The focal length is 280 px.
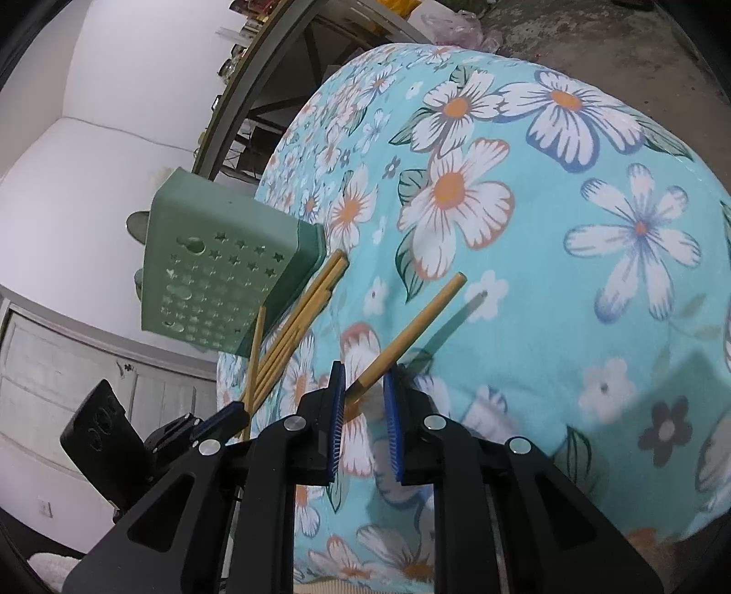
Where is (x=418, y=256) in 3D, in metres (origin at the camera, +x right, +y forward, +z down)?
(0.025, 0.122, -0.021)

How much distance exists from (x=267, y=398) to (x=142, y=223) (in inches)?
7.39

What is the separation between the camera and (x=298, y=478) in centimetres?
6.9

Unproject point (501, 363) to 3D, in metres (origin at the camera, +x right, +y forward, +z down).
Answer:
(0.044, 0.079, 0.019)

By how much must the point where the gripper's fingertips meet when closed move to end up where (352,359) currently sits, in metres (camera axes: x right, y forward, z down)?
(-0.006, 0.014, -0.007)

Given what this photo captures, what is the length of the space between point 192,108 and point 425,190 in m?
2.389

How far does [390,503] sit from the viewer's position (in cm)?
9.8

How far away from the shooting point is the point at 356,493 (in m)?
0.115

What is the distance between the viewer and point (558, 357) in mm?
65

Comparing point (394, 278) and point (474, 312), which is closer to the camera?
point (474, 312)

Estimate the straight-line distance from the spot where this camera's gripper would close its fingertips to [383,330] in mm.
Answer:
25

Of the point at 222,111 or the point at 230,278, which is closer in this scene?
the point at 230,278

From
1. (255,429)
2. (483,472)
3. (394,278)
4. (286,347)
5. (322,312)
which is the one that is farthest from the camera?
(255,429)

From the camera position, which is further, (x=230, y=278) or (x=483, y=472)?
(x=230, y=278)

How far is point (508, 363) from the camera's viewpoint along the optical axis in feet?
0.253

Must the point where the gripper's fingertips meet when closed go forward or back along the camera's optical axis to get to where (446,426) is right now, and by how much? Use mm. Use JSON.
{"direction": "back", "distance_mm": 54}

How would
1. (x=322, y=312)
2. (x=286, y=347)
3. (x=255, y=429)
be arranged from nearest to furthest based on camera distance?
(x=322, y=312) → (x=286, y=347) → (x=255, y=429)

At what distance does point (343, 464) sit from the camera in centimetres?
12.8

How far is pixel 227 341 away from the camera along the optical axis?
11.08 inches

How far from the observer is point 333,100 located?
0.341 m

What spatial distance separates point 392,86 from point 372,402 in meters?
0.246

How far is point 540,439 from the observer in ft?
0.207

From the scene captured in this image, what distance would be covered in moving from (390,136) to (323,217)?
95 mm

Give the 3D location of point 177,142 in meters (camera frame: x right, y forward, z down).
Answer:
(-1.554, 1.706, -1.349)

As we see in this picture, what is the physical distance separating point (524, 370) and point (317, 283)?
149mm

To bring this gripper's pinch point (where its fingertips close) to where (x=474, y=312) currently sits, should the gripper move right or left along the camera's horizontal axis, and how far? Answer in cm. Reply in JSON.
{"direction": "right", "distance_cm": 3.8}

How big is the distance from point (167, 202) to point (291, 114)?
1.858m
